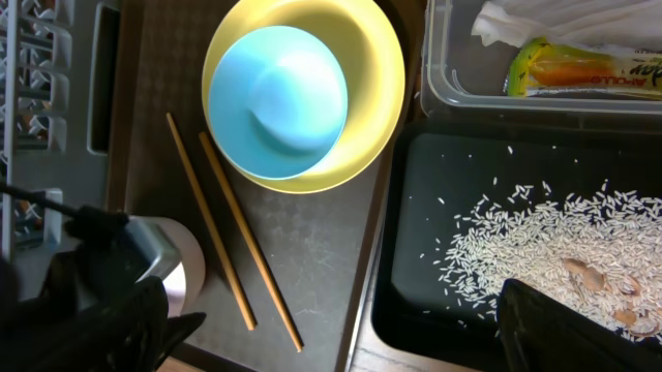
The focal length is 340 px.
which is nearer, pixel (600, 332) or pixel (452, 62)
Answer:
pixel (600, 332)
Roughly how far is pixel (424, 241) from pixel (600, 332) in the actual scene in cm? Just the number.
Answer:
23.2
Estimate the camera's range to pixel (224, 233). Answer in cm. Just the number.
Answer:
34.5
I want to know how far pixel (298, 242) is from the camera. Answer in cm. Just the number.
Answer:
32.5
Tell me the distance between the camera and pixel (424, 241). Answer in cm. Just the number.
Answer:
29.3
